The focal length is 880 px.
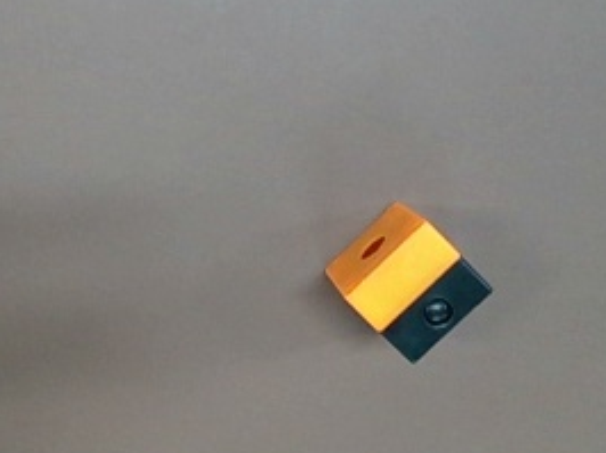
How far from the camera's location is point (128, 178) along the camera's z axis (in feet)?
2.01

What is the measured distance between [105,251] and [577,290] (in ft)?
1.13

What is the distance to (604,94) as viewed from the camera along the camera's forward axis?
657 millimetres

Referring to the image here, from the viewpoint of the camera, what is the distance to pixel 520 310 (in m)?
0.68

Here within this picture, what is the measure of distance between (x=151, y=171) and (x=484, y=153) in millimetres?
235

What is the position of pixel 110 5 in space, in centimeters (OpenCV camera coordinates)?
(-13.2, -15.1, 58.7)

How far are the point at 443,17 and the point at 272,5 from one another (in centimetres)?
11.8

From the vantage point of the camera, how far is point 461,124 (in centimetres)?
64.4

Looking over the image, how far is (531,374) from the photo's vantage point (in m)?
0.69

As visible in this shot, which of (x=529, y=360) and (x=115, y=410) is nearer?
(x=115, y=410)

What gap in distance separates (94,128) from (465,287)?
269 mm

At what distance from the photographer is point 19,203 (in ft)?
1.98

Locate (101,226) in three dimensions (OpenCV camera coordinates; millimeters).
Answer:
(-144, 0, 617)

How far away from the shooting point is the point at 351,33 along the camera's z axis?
0.62 meters

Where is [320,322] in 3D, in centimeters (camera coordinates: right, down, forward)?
(1.0, 6.9, 65.7)

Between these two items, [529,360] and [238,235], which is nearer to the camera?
[238,235]

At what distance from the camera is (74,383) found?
63.6cm

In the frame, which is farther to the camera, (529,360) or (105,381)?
(529,360)

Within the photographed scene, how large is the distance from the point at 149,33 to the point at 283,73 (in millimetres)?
97

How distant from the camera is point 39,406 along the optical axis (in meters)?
0.64

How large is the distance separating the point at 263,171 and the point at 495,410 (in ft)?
0.83
